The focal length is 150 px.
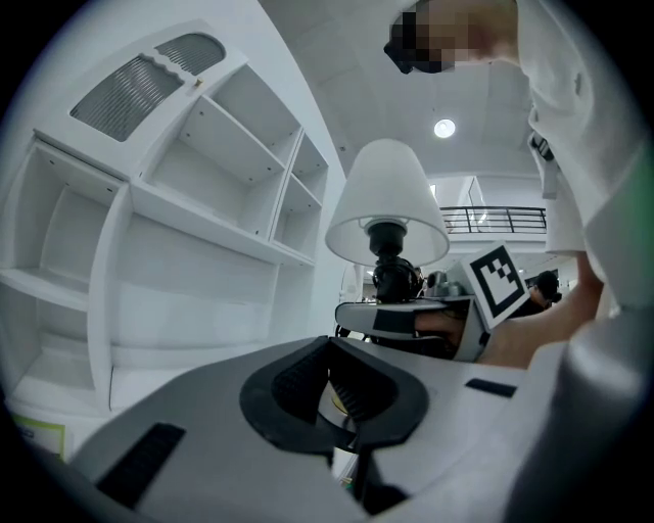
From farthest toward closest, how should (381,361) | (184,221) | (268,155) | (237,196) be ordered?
(237,196) → (268,155) → (184,221) → (381,361)

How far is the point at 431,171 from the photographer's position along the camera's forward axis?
13.119 feet

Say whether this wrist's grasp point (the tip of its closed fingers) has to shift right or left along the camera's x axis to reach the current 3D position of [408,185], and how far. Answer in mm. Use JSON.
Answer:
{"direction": "right", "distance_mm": 79}

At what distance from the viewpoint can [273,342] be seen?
764 mm

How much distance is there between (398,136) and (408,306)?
5133mm

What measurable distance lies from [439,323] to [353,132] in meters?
5.067

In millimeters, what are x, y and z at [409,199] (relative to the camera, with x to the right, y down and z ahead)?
(81, -59, 135)

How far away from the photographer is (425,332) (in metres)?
0.117

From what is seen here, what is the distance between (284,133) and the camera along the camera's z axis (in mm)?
689

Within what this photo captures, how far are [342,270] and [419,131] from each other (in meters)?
4.414

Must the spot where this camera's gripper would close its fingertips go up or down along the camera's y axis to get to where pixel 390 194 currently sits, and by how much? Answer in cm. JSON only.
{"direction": "up", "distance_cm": 11.7}

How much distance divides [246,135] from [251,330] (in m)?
0.852

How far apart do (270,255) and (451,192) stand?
227.92 inches

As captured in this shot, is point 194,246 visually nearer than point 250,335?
Yes

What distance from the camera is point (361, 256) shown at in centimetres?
25.1

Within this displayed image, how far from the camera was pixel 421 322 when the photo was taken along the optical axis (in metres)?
0.116

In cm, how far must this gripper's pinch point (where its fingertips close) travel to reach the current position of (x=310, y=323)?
67.2

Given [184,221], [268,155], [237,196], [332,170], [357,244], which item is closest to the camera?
[357,244]

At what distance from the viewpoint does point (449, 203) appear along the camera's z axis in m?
4.046

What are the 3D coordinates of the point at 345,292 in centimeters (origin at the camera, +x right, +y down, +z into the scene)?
(23.5, 40.7, 183.6)

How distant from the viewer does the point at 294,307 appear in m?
0.756

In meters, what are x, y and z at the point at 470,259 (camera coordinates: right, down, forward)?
(0.125, 0.001, 0.105)

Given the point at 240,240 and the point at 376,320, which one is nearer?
the point at 376,320

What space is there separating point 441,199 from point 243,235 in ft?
18.899

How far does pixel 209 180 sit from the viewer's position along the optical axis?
52.3 cm

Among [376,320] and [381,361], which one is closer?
[381,361]

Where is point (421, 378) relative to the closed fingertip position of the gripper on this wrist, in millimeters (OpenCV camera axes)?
(30, -5, -63)
